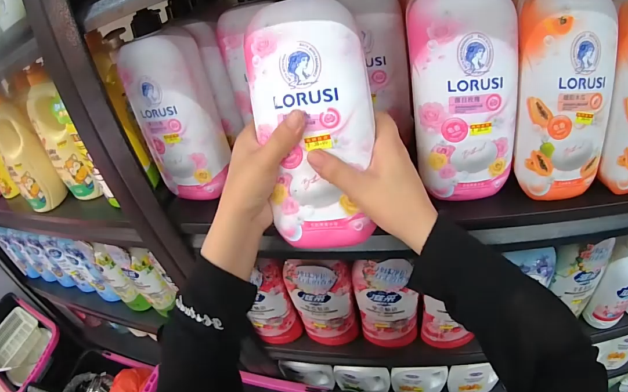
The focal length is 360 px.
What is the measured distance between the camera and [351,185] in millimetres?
280

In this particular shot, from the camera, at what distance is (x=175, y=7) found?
381mm

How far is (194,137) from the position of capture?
388 mm

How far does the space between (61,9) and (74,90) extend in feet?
0.297

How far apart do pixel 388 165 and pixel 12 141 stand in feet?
1.893

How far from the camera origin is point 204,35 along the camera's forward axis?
38.0 cm

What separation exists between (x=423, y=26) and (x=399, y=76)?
0.359 feet

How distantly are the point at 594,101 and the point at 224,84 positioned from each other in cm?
41.4

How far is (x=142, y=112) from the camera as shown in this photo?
1.222ft

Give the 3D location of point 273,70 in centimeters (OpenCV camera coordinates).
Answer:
(-3.3, -10.2, 27.7)

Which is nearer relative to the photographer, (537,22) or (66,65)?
(537,22)

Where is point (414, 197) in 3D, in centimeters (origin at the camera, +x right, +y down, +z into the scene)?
(8.0, 0.2, 27.7)

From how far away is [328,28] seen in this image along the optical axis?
10.18 inches

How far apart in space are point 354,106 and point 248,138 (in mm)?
100

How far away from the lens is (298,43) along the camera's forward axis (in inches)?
10.39

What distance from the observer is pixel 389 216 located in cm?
27.9

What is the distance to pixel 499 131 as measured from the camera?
0.301 metres

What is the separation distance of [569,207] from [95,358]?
4.472ft

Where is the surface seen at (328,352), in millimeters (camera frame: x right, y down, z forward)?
(30, 321, 679)
